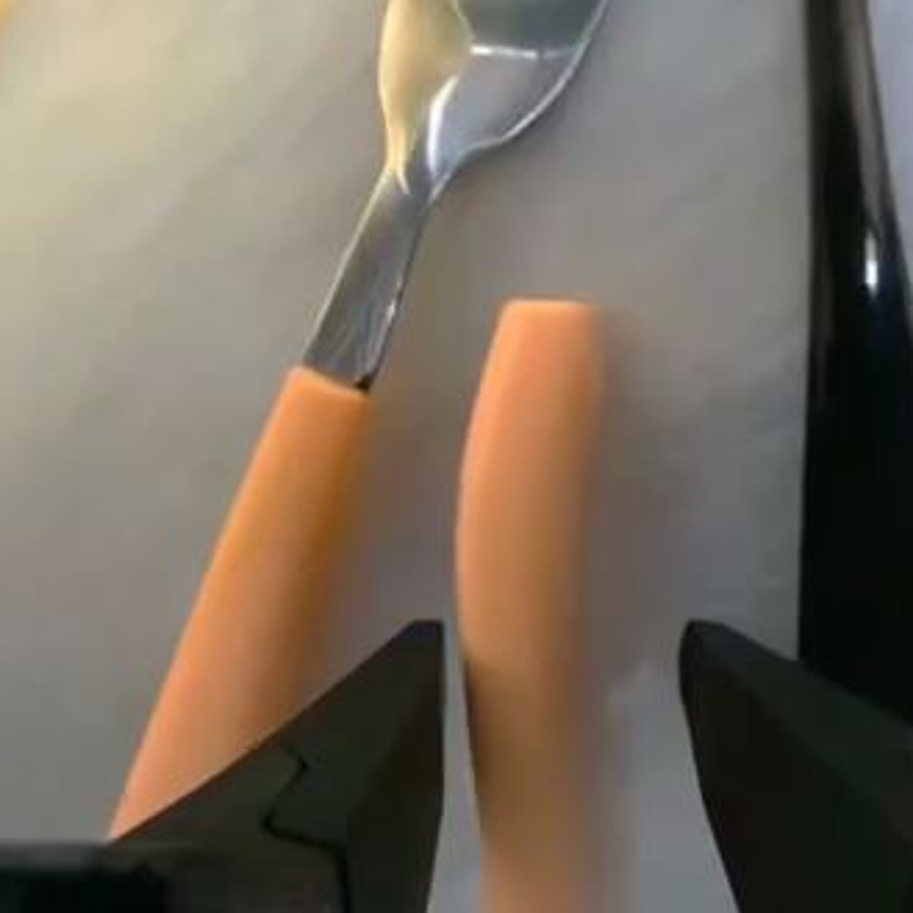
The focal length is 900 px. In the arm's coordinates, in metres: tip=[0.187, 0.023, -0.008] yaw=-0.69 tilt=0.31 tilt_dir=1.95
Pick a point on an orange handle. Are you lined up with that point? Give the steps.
Orange handle: at (525, 550)
Where the gripper would land: (570, 658)
Error right in the picture ≈ -0.004 m
Error up in the picture ≈ 0.015 m
Picture right, in the arm's axes = (cos(yaw), sin(yaw)) = (cos(-0.69), sin(-0.69)) = (0.771, -0.637)
Picture up, in the arm's axes = (-sin(yaw), cos(yaw)) = (0.637, 0.771)
Move = error right * picture right + error up * picture up = -0.004 * (0.771, -0.637) + 0.015 * (0.637, 0.771) = (0.006, 0.014) m
Target = tip + move = (0.187, 0.023) + (0.006, 0.014) = (0.193, 0.037) m
Length of the move = sqrt(0.006^2 + 0.014^2) = 0.015 m
Lined up (within 0.02 m)? 0.015 < 0.02, so yes
